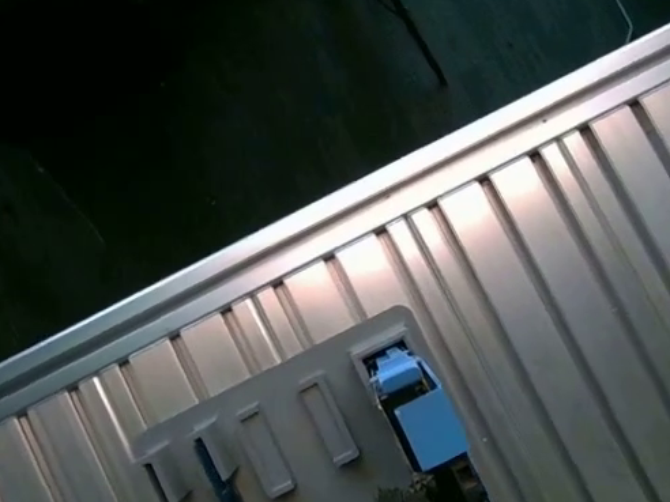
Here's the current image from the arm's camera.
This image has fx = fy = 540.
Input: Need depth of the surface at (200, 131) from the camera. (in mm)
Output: 1204 mm
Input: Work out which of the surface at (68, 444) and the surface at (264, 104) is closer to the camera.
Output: the surface at (68, 444)
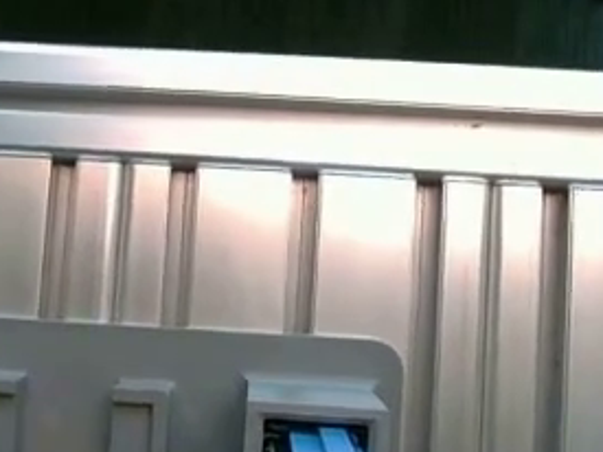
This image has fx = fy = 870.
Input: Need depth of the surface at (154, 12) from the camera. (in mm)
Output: 1070 mm
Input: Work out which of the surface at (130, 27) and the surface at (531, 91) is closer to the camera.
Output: the surface at (531, 91)
